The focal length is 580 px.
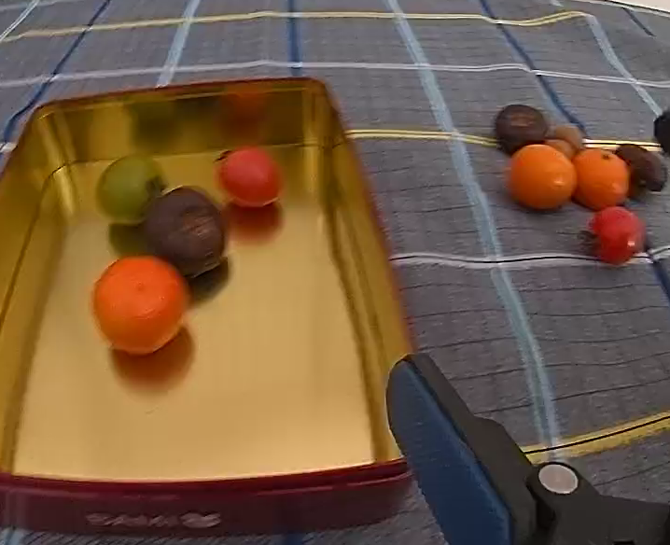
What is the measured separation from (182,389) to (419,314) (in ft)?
0.367

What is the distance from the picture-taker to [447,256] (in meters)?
0.294

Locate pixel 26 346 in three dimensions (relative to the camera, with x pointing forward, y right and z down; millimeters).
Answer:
(235, -138, 37)

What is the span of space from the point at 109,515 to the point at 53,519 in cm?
2.3

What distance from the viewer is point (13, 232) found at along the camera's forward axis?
257 mm

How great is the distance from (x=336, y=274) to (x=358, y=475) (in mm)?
132

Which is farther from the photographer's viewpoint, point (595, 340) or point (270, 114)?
point (270, 114)

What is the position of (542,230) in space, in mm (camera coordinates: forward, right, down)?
(310, 118, -20)

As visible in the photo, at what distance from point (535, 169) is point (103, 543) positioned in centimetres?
27.7

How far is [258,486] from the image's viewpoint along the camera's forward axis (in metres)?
0.159

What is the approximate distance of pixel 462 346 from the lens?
256 mm

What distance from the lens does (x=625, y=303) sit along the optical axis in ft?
0.901

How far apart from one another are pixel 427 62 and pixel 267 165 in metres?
0.220

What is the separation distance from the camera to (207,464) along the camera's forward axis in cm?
21.1

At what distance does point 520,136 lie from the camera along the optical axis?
1.148 ft

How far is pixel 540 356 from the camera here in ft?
0.826

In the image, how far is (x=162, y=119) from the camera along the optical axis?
0.323 metres

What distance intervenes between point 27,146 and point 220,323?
5.85 inches

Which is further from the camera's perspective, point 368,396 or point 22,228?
point 22,228

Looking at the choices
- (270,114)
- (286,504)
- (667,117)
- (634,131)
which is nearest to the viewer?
(286,504)

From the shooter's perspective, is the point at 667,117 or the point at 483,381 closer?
the point at 667,117

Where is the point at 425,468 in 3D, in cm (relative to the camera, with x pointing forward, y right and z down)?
(9.7, 1.7, 3.4)

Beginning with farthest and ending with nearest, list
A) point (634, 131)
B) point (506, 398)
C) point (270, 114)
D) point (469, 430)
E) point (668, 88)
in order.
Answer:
point (668, 88)
point (634, 131)
point (270, 114)
point (506, 398)
point (469, 430)
